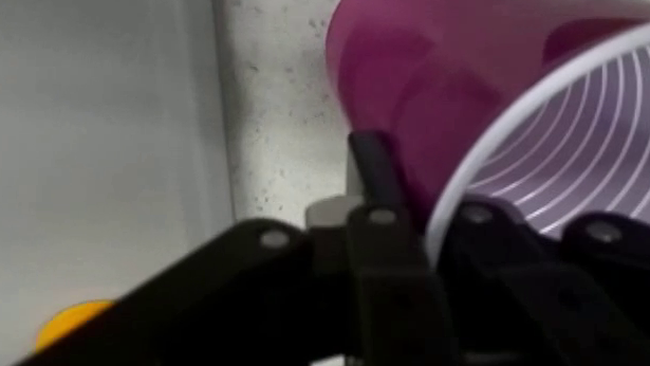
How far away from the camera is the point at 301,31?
0.835 ft

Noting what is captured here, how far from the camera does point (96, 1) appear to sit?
232mm

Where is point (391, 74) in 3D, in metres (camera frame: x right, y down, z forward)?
(0.015, -0.025, 0.176)

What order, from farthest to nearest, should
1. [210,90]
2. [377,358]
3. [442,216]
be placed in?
[210,90]
[442,216]
[377,358]

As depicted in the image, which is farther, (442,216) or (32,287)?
(32,287)

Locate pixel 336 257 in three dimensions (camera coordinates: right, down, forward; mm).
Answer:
(2, 12, 126)

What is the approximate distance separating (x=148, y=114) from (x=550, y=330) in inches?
7.55

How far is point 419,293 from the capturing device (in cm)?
10.1

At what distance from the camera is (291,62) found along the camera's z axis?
262 mm

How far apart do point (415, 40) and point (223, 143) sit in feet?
0.354

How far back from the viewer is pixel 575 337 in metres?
0.095

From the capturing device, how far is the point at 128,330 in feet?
0.329

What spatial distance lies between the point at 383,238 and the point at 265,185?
0.176m

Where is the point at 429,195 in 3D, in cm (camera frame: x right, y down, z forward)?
(1.8, 0.2, 13.7)

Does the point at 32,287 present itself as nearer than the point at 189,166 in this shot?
No

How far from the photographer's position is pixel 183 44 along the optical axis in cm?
23.8

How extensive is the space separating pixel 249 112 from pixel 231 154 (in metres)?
0.019

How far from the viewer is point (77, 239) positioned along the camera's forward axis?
29.3 cm

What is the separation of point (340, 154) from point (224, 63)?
60 mm

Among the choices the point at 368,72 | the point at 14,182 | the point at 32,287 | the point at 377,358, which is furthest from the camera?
the point at 32,287

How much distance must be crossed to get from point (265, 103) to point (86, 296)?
115 millimetres

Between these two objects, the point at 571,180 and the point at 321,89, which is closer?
the point at 571,180

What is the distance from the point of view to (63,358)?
9.5 cm
